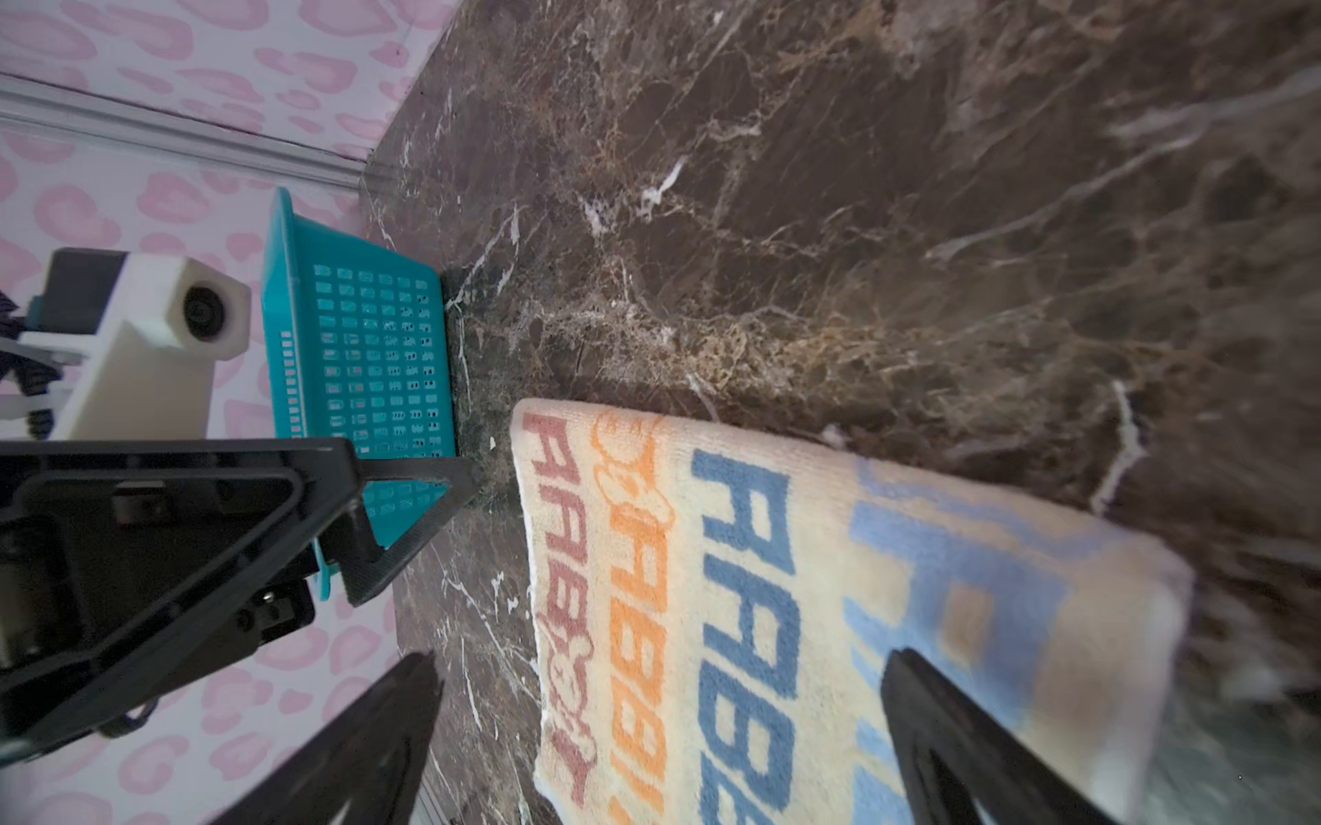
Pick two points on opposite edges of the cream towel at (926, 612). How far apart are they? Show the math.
True size ≈ 26.3 cm
Edges: (534, 612), (1185, 612)
Size in pixels = 1185 - 534 = 651 px
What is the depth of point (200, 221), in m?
0.542
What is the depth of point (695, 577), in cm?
18.0
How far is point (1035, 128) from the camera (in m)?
0.103
